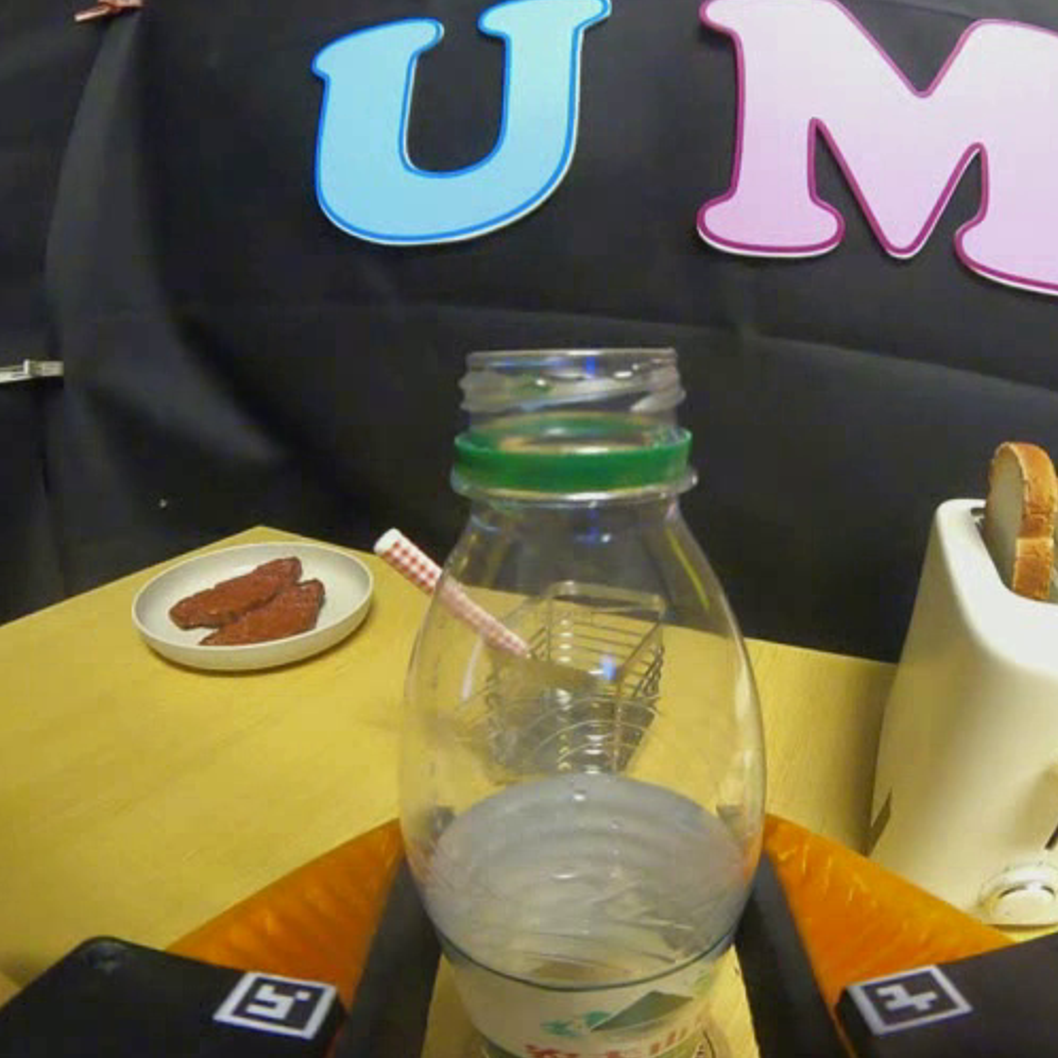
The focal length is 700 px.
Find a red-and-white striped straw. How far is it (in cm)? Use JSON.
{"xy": [408, 559], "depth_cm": 29.8}
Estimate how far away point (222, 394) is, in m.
0.76
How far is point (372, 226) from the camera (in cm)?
58.8
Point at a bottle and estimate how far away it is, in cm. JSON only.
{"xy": [578, 714], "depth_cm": 9.0}
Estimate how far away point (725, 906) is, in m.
0.10
